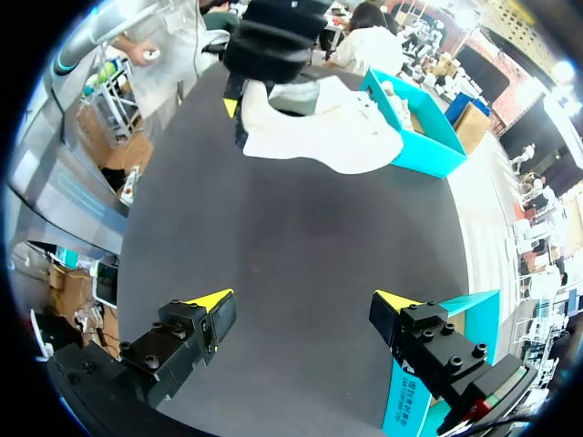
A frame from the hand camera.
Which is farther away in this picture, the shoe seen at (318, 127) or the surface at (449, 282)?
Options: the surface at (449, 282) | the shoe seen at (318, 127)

the surface at (449, 282)

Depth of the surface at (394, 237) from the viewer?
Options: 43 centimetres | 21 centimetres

43 centimetres

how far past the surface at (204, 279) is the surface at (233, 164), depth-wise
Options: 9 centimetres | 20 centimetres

9 centimetres

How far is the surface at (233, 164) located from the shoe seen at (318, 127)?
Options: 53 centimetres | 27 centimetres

27 centimetres

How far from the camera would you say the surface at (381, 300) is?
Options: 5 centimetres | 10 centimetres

10 centimetres

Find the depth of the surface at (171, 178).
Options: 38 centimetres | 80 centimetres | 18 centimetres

38 centimetres

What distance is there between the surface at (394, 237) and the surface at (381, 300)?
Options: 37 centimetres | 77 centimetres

37 centimetres

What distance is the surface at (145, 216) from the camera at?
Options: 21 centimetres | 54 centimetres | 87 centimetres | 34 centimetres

34 centimetres

